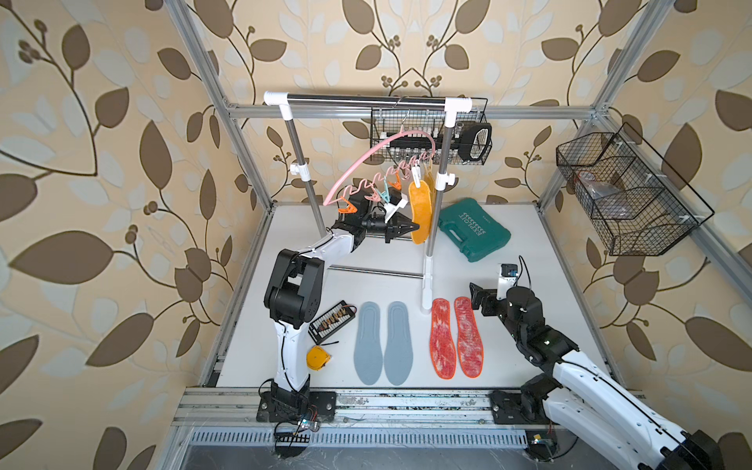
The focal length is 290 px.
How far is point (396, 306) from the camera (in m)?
0.932
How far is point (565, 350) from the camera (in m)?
0.568
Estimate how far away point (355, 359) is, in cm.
83.4
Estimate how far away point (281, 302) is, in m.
0.553
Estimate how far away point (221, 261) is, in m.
0.948
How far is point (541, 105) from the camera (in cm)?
92.5
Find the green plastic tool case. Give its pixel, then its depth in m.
(467, 223), 1.099 m
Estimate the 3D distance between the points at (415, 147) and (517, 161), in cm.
47.4
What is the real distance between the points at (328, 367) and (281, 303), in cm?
37.1
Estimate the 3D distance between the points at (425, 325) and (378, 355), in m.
0.169
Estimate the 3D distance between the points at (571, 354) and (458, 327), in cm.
36.6
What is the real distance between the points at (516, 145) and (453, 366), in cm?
78.6
